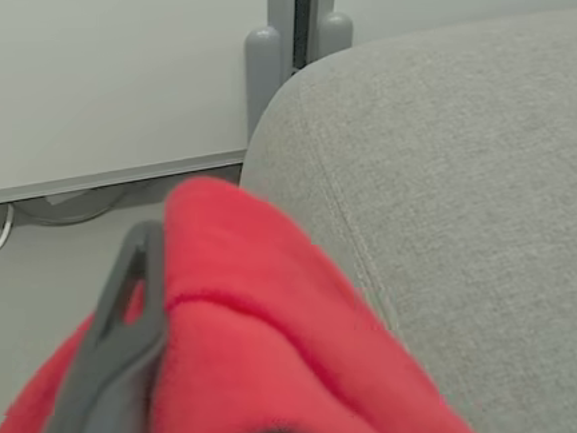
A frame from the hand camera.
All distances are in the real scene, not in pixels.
The vector from pixel (462, 32) to pixel (417, 103) has a length of 11.3 centimetres.
In this image, the depth of pixel (269, 149) is roughly 43.8 centimetres.
The depth of pixel (510, 98) is 38.1 centimetres.
Between pixel (566, 388) and pixel (510, 98), the distance is 18.4 centimetres.
Looking at pixel (417, 103) and pixel (566, 388), what sits nearer the lens is pixel (566, 388).
Depth-wise, of pixel (502, 324) and pixel (351, 76), the nearer is pixel (502, 324).
The distance from pixel (351, 76) to pixel (269, 149) is 7.0 centimetres.
From the viewpoint of this photo, pixel (462, 32) is 47.3 centimetres away.
